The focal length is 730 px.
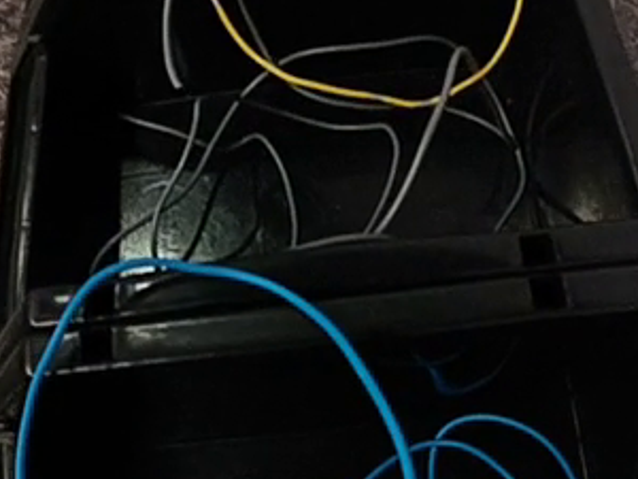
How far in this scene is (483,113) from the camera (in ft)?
0.799

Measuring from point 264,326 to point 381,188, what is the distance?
0.347ft

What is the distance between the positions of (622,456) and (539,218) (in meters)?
0.085

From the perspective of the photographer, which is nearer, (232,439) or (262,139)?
(232,439)

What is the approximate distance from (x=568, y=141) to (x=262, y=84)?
0.365 feet

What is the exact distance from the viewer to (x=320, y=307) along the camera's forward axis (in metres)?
0.139

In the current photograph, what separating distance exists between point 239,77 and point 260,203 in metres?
0.047

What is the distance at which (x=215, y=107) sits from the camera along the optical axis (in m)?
0.251

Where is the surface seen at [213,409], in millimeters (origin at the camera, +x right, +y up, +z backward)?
(-28, -44, -185)

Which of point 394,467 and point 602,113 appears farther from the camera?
point 394,467

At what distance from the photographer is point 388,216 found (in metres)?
0.226

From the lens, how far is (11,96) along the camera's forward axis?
0.223 meters

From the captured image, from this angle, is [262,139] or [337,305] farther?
[262,139]

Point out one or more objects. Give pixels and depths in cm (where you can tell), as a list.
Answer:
- thin grey wire [292,192]
- black bin [368,271]: 14.1 cm

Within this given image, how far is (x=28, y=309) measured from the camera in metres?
0.145

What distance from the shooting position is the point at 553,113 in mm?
195

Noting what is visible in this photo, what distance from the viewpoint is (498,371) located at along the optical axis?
19.9cm

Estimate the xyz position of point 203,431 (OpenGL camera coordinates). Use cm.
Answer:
(-3.3, -5.3, -20.0)
